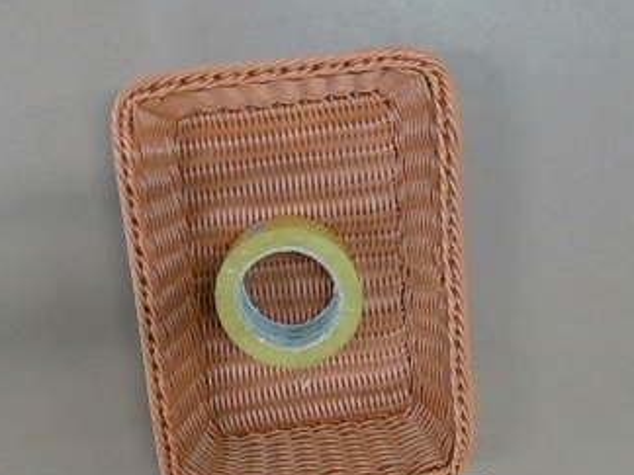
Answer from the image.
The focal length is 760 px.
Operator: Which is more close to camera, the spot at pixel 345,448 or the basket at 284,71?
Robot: basket at 284,71
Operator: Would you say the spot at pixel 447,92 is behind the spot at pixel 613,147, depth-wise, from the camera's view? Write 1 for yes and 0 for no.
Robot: 0
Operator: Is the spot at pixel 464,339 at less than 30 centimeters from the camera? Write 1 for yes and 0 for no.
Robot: 0
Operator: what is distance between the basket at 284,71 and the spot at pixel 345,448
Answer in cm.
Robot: 31.2
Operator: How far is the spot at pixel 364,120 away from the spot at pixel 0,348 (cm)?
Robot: 35.5
